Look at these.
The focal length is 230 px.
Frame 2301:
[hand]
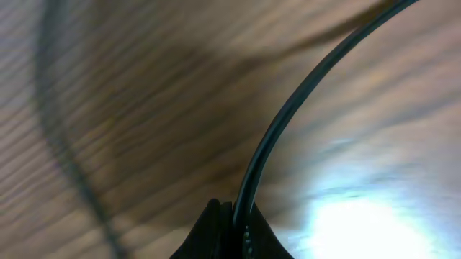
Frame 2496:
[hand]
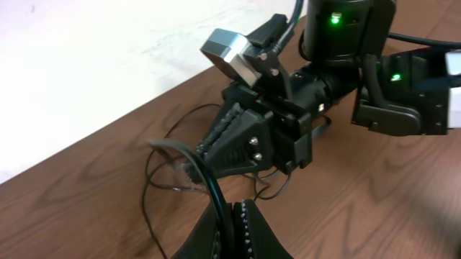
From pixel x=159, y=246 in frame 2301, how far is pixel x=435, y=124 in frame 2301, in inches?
5.3 in

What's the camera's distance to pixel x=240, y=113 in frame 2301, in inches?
4.1 in

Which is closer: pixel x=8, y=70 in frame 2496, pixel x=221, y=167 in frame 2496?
pixel x=221, y=167 in frame 2496

